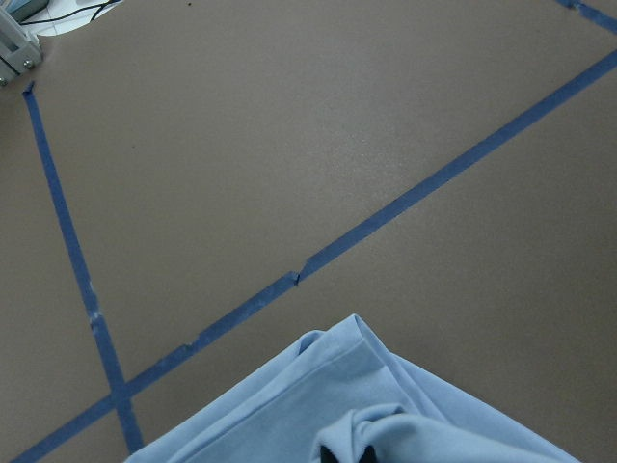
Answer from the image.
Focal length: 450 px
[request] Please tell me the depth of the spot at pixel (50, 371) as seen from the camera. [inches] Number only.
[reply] 11
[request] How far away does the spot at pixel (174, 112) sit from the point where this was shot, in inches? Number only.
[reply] 15
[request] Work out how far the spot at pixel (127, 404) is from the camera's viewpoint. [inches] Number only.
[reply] 10
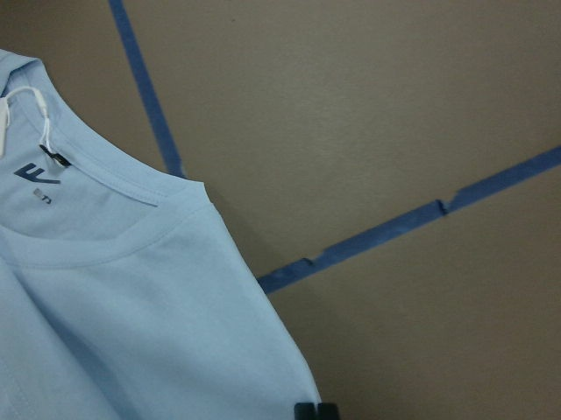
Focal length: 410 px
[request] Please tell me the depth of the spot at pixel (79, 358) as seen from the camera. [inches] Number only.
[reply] 8
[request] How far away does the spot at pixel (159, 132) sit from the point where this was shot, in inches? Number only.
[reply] 10
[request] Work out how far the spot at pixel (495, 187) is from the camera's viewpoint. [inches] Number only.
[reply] 9
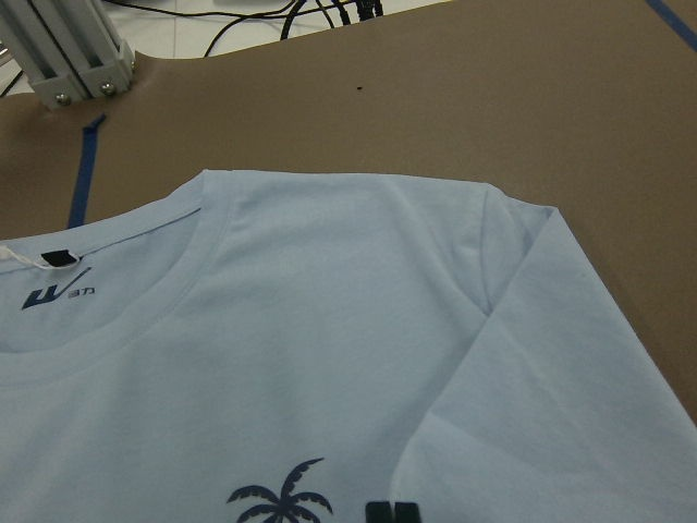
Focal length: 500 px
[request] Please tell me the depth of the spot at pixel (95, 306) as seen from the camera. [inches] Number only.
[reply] 10
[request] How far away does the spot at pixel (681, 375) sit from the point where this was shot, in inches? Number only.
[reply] 8
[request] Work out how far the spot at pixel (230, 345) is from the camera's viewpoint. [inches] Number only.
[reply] 9
